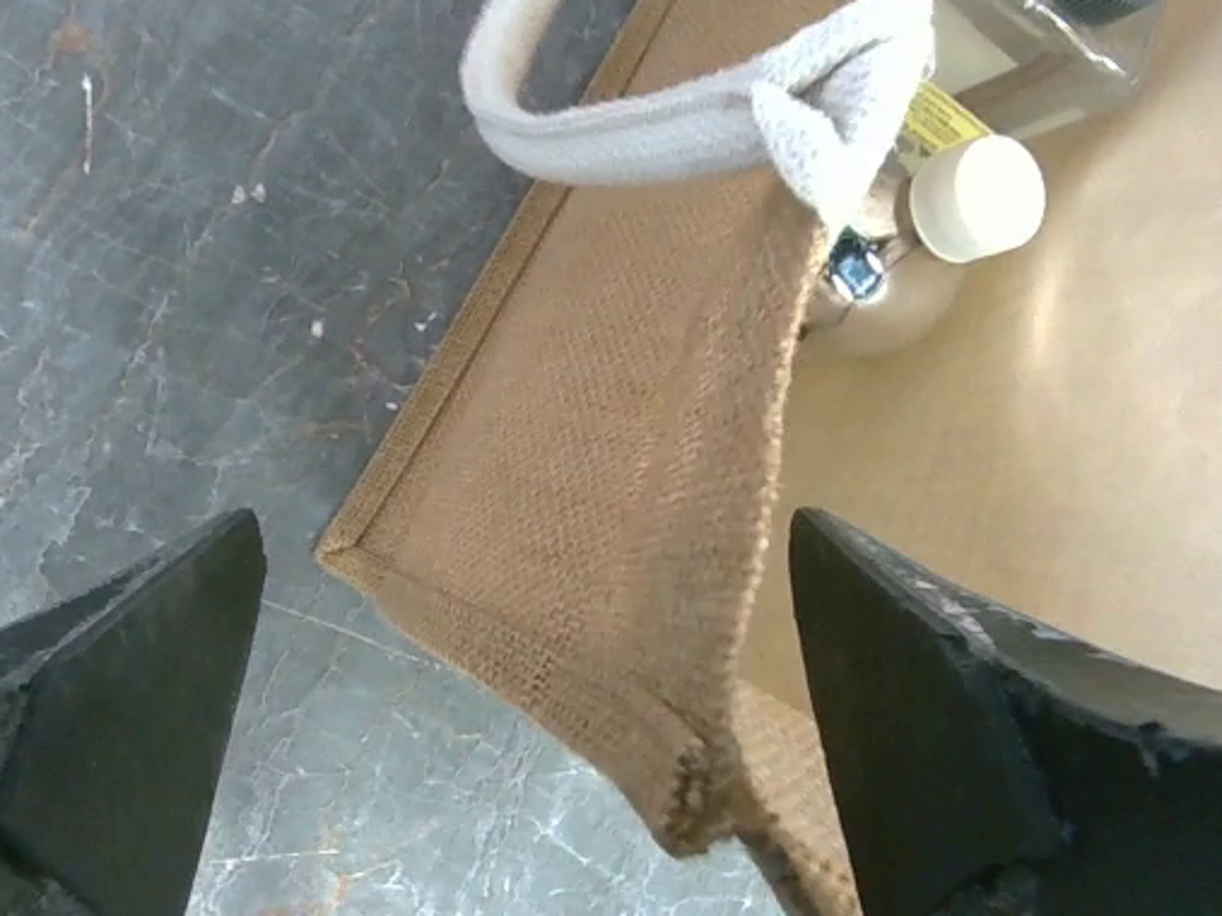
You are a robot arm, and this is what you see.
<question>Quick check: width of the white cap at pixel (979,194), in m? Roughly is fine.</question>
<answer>0.03m</answer>
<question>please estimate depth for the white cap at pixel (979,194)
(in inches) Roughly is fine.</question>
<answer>9in</answer>
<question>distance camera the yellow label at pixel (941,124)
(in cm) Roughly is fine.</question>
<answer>29cm</answer>
